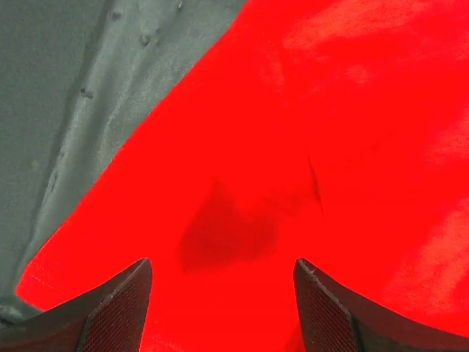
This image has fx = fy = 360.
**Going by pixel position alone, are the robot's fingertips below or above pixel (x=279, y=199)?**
Below.

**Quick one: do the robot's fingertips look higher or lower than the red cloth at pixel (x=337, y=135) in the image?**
Lower.

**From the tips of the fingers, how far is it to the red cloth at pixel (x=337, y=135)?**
7.9 centimetres.

